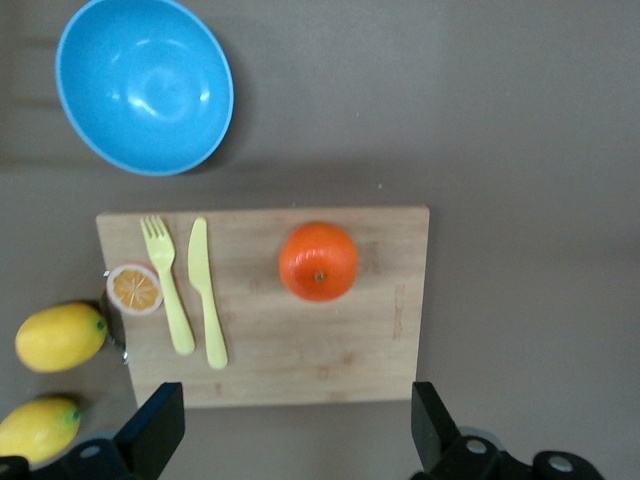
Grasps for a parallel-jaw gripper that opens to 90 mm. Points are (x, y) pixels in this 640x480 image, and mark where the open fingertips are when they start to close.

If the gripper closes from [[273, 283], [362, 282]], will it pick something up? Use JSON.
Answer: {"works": true}

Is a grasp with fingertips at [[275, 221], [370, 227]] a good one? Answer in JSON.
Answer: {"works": false, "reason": "slips"}

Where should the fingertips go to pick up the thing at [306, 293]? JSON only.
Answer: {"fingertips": [[271, 264], [364, 255]]}

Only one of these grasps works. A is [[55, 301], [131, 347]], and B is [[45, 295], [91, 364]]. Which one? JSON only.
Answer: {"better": "B", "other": "slips"}

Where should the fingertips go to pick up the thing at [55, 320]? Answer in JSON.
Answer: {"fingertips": [[50, 295], [85, 365]]}

